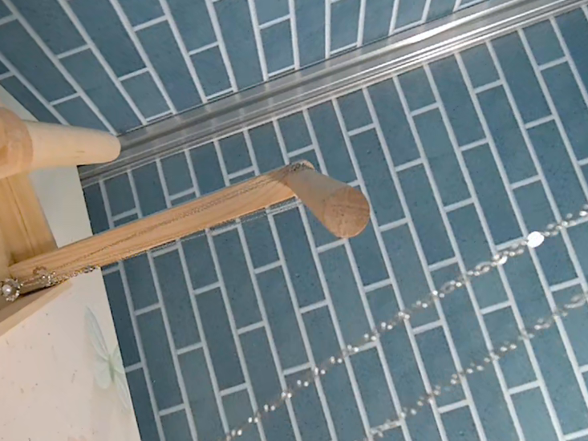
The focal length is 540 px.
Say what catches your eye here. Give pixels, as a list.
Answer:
- necklace [536,239]

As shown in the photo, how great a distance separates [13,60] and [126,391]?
1.102 ft

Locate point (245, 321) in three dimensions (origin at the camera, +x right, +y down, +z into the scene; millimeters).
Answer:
(-62, 121, 657)

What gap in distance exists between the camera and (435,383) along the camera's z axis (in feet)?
2.04

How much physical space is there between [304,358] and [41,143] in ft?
1.68

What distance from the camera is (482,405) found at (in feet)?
2.01

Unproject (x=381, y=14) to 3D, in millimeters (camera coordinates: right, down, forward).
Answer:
(98, -216, 668)

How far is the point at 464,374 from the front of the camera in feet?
2.04

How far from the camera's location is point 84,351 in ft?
1.66

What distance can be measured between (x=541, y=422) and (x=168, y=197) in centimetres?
51.7

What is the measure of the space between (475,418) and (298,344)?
0.22 metres

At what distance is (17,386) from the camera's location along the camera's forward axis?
0.37 meters

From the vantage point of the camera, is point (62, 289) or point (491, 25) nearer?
point (62, 289)

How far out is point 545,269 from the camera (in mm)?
647

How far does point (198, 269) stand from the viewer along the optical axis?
67.8 cm

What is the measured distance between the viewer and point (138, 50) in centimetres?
58.5

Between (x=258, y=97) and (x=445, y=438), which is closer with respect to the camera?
(x=445, y=438)

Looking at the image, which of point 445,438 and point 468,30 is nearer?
point 445,438
